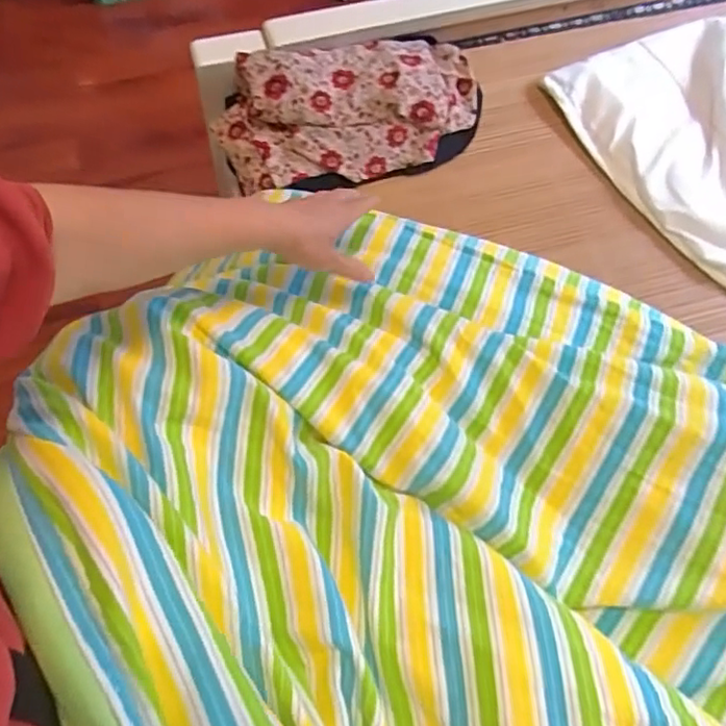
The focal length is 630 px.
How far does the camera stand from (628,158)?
797 mm

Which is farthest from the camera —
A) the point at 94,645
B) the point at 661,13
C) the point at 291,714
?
the point at 661,13

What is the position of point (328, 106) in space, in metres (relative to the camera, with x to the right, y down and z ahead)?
(-0.042, -0.314, 0.721)

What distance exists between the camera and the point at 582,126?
82.2 centimetres

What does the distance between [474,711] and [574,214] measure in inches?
21.65

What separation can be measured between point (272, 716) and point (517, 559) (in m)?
0.24

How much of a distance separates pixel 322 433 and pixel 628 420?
281 millimetres

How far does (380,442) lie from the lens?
575mm

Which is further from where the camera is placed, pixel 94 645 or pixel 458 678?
pixel 458 678

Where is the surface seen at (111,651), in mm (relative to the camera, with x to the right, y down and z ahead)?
(-155, 172, 408)

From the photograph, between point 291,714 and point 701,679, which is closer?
point 291,714

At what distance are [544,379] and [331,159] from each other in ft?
1.18

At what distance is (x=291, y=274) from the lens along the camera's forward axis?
67.9 centimetres

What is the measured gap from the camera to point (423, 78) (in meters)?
0.74

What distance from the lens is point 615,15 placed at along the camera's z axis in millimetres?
933

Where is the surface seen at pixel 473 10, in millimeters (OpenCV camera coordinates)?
(158, -504, 834)

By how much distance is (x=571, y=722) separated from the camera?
1.620 feet

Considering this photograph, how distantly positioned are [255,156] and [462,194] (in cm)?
26.6

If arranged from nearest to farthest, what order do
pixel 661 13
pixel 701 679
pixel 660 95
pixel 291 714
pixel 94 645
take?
pixel 94 645 < pixel 291 714 < pixel 701 679 < pixel 660 95 < pixel 661 13

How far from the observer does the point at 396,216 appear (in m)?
0.74

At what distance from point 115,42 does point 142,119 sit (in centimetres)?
23.4

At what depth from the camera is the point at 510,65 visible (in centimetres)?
87.7

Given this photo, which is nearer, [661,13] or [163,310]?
[163,310]
